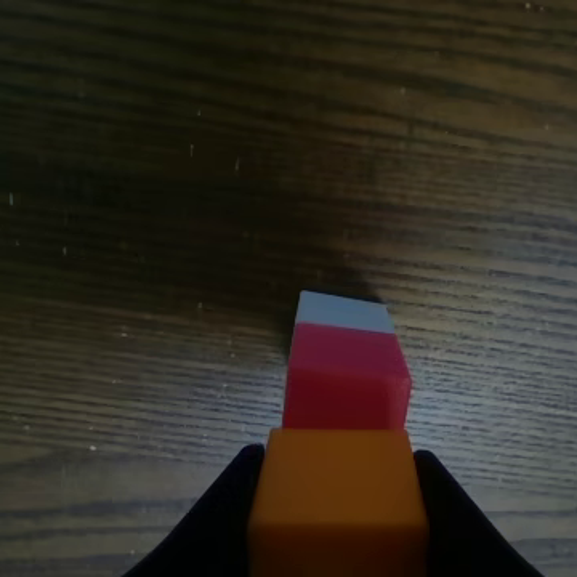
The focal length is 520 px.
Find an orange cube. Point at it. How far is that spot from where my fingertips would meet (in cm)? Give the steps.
Where the fingertips would meet: pixel (332, 482), depth ≈ 9.6 cm
Orange cube: pixel (337, 512), depth ≈ 7.2 cm
Forward = object depth - fingertip depth = 7.2 - 9.6 = -2.4 cm
Right of the fingertips ≈ 0.1 cm
Down from the fingertips ≈ -0.5 cm
Straight-line distance = sqrt(forward^2 + right^2 + down^2) = sqrt((-2.4)^2 + 0.1^2 + (-0.5)^2) = 2.5 cm
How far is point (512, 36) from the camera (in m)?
0.14
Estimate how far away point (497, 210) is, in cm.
15.0
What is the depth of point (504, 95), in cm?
14.2
